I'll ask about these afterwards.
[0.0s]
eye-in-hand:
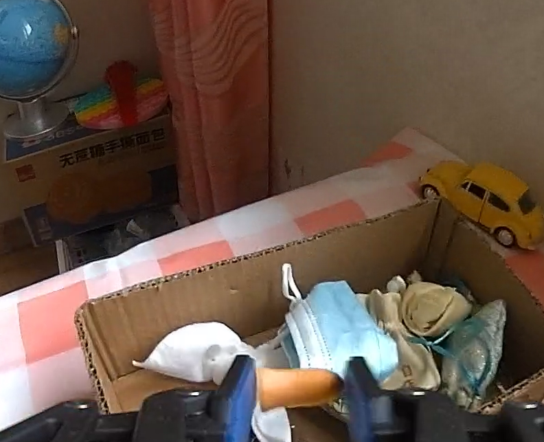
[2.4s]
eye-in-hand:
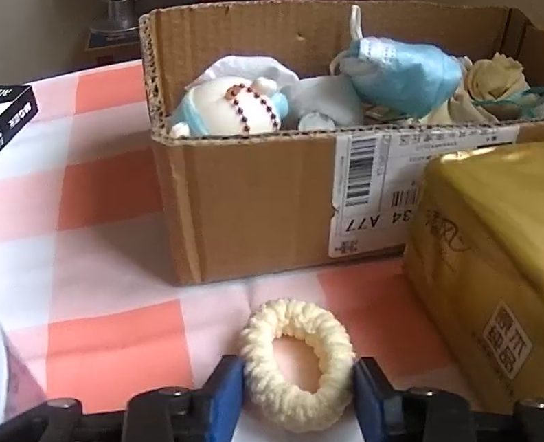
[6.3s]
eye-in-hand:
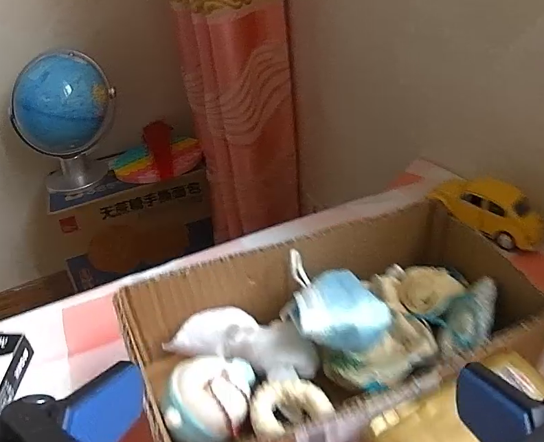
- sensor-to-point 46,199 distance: 1153 mm.
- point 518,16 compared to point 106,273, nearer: Point 518,16.
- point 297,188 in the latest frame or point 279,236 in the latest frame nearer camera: Point 279,236 in the latest frame.
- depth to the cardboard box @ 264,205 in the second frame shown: 178 mm.
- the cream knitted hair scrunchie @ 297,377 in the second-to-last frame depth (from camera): 158 mm.
